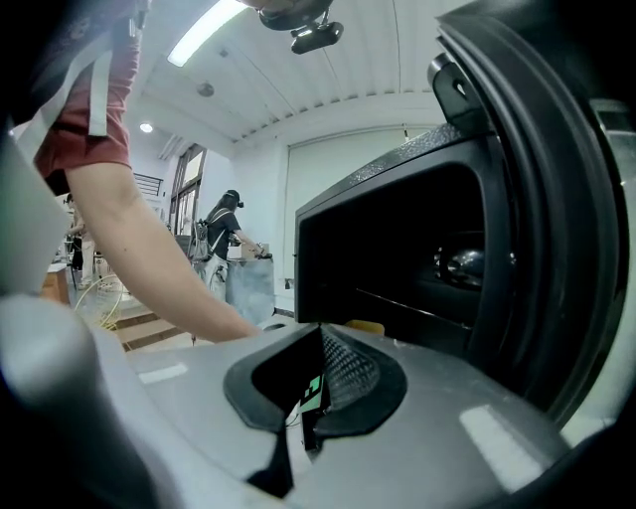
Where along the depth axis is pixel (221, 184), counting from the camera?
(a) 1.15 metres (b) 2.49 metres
b
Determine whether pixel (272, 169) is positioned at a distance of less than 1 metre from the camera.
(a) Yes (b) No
b
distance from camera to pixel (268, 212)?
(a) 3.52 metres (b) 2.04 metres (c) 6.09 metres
b
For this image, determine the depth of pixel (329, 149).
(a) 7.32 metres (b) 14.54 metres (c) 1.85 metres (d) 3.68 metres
c
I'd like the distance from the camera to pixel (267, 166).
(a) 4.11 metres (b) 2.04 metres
b
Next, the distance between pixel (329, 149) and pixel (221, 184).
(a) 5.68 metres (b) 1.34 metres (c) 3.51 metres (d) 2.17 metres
d
